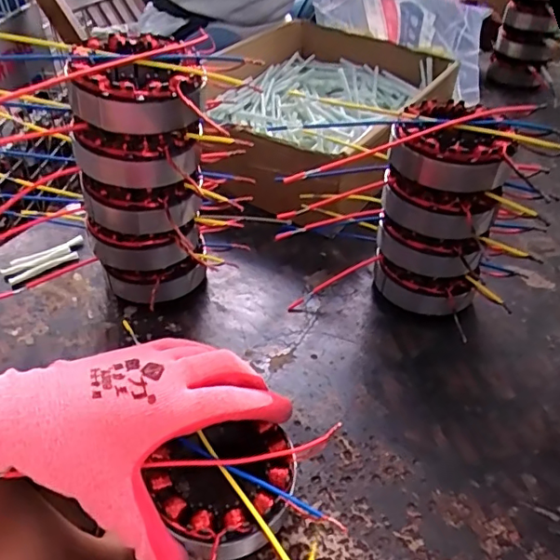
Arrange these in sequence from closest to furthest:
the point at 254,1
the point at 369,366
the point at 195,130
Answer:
1. the point at 195,130
2. the point at 369,366
3. the point at 254,1

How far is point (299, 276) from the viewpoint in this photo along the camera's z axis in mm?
478

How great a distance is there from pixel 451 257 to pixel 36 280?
0.343 m

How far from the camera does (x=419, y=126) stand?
368 mm

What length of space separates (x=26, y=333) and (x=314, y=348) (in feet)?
0.754

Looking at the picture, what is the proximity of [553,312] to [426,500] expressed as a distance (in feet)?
0.734

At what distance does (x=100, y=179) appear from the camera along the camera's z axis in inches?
13.99

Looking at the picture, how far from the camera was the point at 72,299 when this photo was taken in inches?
17.45

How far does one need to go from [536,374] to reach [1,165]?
38.21 inches

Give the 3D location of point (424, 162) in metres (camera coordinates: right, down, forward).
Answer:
(0.097, -0.079, 0.352)

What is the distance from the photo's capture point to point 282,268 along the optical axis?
0.482 m

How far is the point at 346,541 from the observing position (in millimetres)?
308

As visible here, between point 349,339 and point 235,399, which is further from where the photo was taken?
point 349,339

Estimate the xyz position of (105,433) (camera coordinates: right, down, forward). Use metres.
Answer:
(-0.087, 0.077, 0.264)

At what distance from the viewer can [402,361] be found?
410mm

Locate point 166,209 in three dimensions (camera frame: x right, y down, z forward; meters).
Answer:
(-0.079, -0.049, 0.370)

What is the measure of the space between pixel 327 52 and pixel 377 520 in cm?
62.8

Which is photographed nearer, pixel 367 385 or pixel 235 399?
pixel 235 399

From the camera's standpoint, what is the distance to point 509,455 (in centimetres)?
35.3

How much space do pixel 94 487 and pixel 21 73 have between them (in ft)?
4.080

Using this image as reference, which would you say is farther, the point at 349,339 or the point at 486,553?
the point at 349,339

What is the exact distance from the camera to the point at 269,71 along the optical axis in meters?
0.690

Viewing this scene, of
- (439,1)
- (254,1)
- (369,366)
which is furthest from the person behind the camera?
(254,1)
